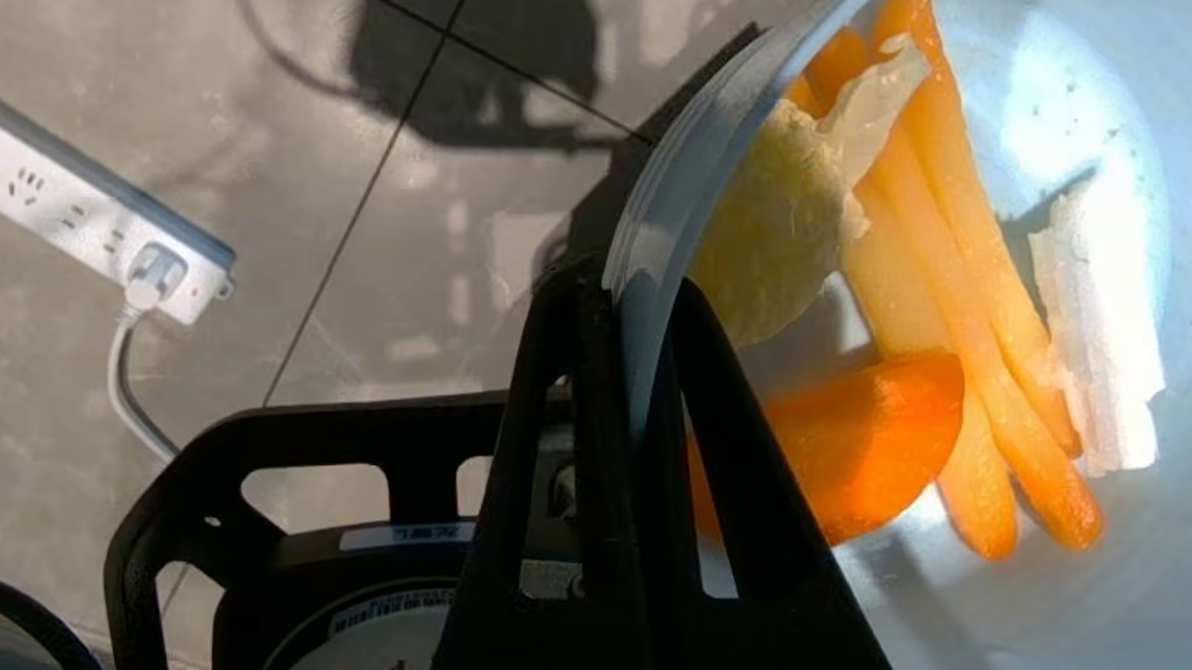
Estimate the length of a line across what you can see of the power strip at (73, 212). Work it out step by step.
Physical span: about 6.3 cm
Edge pixels: (53, 245), (102, 166)
Apparent span = sqrt((102 - 53)^2 + (245 - 166)^2) = 93 px
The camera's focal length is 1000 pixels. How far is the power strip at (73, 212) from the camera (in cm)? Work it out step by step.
Distance from the camera = focal length * physical span / apparent span = 1000 * 6.3 / 93 = 67.7 cm
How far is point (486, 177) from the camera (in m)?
0.708
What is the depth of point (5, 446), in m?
0.782
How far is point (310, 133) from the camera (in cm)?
68.5
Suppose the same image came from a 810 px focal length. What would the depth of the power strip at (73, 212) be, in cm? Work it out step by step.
Distance from the camera = focal length * physical span / apparent span = 810 * 6.3 / 93 = 54.9 cm
